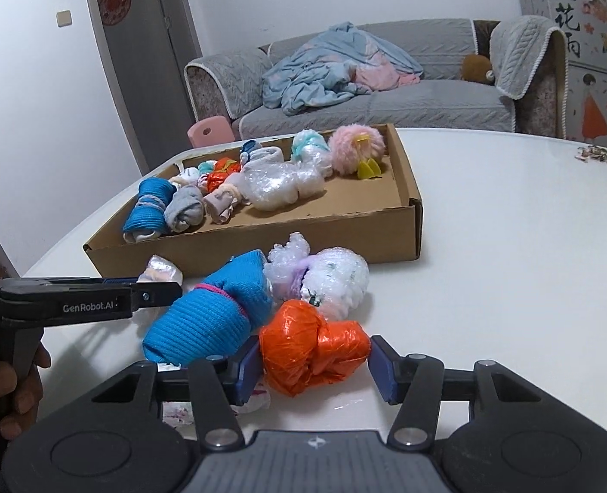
Camera distance of pixel 181,213?
[A] 1.1 ft
[B] 2.3 ft
[C] 4.8 ft
[D] 0.5 ft
A
Pixel 409,489 is how far from pixel 329,109?
[A] 4.4 ft
[B] 2.2 ft
A
Can you estimate how far pixel 346,454 is from pixel 181,213?
[A] 1.1 ft
[B] 0.5 ft
[C] 0.3 ft
A
what is distance between pixel 315,35 and pixel 215,61
[A] 1.3 ft
[B] 3.2 ft
[C] 2.1 ft
C
Which is the more faraway one, pixel 346,454 or pixel 315,35?
[A] pixel 315,35
[B] pixel 346,454
A
i need the depth for pixel 215,61
[A] 2.7 ft
[B] 4.3 ft
[C] 1.7 ft
[D] 6.9 ft
B
What is the distance between the camera and pixel 124,165?
[A] 2.3 ft
[B] 4.6 ft
B
